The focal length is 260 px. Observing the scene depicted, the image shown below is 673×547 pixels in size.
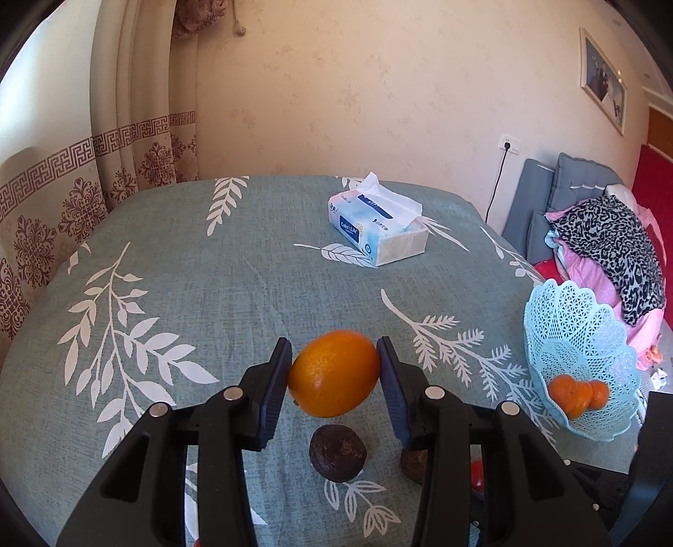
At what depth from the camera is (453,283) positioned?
315 mm

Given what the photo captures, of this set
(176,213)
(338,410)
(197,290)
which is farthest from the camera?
(176,213)

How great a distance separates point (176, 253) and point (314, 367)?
0.960 ft

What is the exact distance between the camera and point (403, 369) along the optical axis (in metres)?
0.092

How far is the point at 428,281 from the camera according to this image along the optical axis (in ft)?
1.022

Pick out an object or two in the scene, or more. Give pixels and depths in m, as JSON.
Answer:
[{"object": "teal leaf-print bench", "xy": [210, 269], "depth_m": 0.287}]

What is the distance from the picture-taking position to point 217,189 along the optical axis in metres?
0.420

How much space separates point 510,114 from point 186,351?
160.5 cm

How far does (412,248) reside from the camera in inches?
13.35

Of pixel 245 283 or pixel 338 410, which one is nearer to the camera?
pixel 338 410

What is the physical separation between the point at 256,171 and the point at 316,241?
81.2 cm

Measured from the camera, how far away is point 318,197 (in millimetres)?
433

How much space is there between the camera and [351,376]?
0.103 m

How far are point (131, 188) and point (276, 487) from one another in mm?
647

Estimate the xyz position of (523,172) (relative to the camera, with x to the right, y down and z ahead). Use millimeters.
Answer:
(1133, -629, 1139)

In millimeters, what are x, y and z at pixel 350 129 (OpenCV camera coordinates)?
(71, -618, 950)

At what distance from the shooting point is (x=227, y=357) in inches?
8.13

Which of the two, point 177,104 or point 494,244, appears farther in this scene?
point 177,104
